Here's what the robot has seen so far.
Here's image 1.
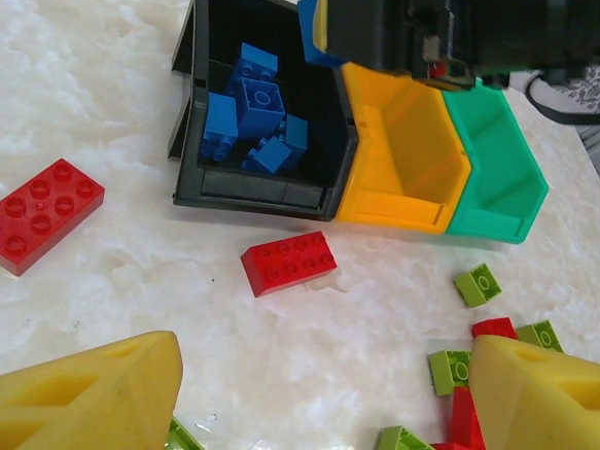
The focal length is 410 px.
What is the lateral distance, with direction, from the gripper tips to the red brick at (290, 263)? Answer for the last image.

left by 1.0 in

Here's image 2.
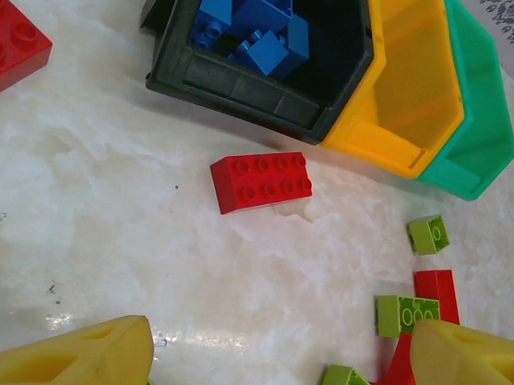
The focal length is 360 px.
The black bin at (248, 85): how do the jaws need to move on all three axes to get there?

left by 0.8 in, up by 1.6 in, forward by 5.7 in

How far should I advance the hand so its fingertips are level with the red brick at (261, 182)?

5.4 in

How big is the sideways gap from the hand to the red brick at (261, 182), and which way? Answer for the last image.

left by 0.5 in

